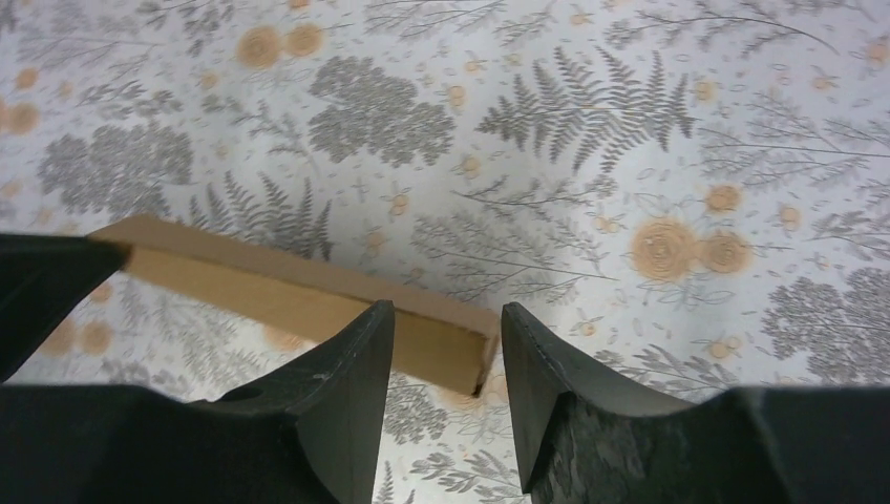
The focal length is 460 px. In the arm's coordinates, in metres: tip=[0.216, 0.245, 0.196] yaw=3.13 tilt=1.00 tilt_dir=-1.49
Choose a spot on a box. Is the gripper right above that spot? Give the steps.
Box: pixel (298, 294)
Where the gripper would land: (470, 312)
Offset right in the picture ≈ -0.082 m
Offset up in the picture ≈ 0.009 m
Picture right, in the arm's axes = (cos(yaw), sin(yaw)) = (cos(3.13), sin(3.13)) = (-1.000, 0.012)
Picture up, in the arm's axes = (-sin(yaw), cos(yaw)) = (-0.012, -1.000)
Move = offset right * picture right + offset up * picture up = -0.082 * (-1.000, 0.012) + 0.009 * (-0.012, -1.000) = (0.082, -0.010) m
Target = tip + move = (0.216, 0.245) + (0.082, -0.010) = (0.298, 0.235) m
Distance to move = sqrt(0.082^2 + (-0.010)^2) = 0.083 m
Lined up (within 0.02 m)? 0.083 >= 0.02, so no
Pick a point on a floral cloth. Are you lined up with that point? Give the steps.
Floral cloth: pixel (607, 162)
Where the gripper would land: (470, 312)
Offset right in the picture ≈ 0.089 m
Offset up in the picture ≈ 0.109 m
Picture right, in the arm's axes = (cos(yaw), sin(yaw)) = (cos(3.13), sin(3.13)) = (-1.000, 0.012)
Picture up, in the arm's axes = (-sin(yaw), cos(yaw)) = (-0.012, -1.000)
Move = offset right * picture right + offset up * picture up = 0.089 * (-1.000, 0.012) + 0.109 * (-0.012, -1.000) = (-0.090, -0.108) m
Target = tip + move = (0.216, 0.245) + (-0.090, -0.108) = (0.126, 0.137) m
Distance to move = sqrt((-0.090)^2 + (-0.108)^2) = 0.141 m
Lined up (within 0.02 m)? 0.141 >= 0.02, so no
